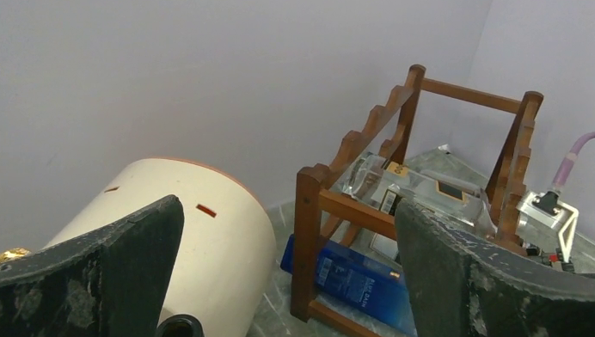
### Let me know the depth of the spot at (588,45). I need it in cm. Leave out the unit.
67.2

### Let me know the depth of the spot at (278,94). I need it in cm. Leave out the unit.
63.6

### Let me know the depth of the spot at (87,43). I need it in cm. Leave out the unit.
45.3

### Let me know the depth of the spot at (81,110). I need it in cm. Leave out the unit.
48.8

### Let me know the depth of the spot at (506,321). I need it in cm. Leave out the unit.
6.8

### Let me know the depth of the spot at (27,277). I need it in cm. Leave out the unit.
7.1

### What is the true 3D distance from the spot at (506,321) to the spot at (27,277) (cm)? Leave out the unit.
9.0

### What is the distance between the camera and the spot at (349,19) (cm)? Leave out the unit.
63.4

